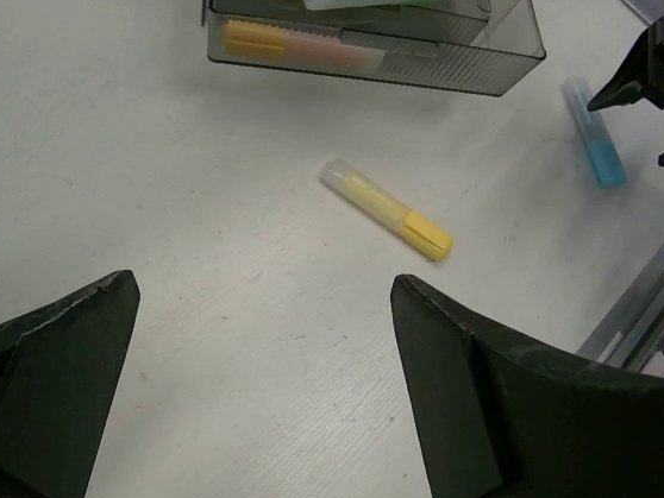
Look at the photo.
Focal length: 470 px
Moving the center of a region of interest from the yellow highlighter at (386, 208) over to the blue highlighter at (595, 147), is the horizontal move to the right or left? right
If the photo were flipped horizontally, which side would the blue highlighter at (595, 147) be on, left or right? left
